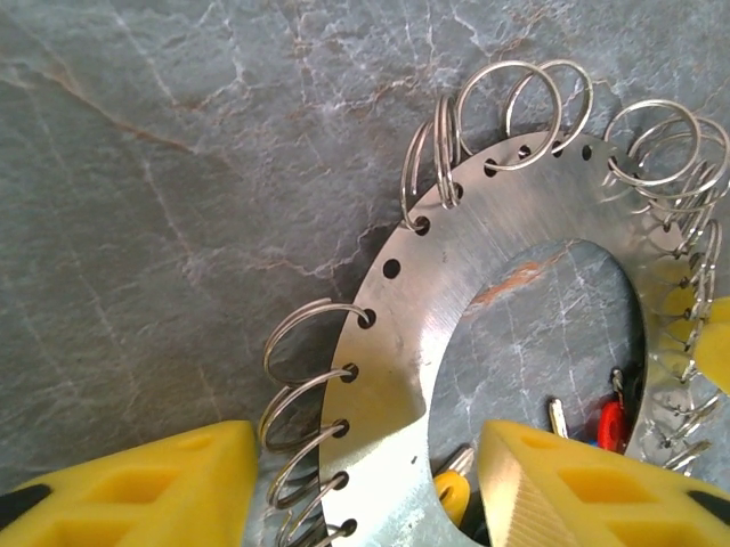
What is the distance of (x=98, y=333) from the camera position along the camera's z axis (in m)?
0.076

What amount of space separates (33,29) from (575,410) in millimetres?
161

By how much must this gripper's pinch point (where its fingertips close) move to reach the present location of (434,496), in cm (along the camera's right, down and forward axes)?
(1.7, 1.8, 1.3)

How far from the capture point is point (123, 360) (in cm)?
7.9

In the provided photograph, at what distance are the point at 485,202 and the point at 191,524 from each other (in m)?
0.086

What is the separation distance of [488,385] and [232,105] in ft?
0.309

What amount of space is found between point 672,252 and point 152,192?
0.156 m

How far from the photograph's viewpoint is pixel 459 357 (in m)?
0.115

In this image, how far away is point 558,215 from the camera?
0.394ft

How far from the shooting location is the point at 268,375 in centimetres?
9.1

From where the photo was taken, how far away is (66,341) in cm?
7.4

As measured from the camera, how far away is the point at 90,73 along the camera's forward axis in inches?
2.69

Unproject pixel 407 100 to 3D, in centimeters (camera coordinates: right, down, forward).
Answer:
(1.0, -3.6, 9.4)

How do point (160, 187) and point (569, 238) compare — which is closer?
point (160, 187)

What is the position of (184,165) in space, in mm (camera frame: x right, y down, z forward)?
(-30, -19, 77)

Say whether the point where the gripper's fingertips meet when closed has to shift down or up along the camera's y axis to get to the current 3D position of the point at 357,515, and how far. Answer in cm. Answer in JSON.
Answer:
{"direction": "down", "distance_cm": 1.7}

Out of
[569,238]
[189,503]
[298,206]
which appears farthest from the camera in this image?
[569,238]

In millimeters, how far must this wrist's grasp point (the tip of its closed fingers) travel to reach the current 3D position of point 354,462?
5

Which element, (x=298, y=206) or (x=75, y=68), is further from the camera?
(x=298, y=206)

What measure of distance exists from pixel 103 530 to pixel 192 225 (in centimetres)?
4.8

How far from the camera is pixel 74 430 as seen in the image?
7.8 centimetres

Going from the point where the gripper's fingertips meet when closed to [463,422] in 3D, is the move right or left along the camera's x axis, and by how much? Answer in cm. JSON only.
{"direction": "right", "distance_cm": 2.7}

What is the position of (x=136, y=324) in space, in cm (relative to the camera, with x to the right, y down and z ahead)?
(-3.9, 0.9, 7.9)

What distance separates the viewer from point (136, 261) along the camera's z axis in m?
0.077

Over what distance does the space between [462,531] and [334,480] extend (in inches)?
1.96

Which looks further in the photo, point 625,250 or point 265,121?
point 625,250

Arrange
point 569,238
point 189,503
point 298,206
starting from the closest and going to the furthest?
point 189,503 → point 298,206 → point 569,238
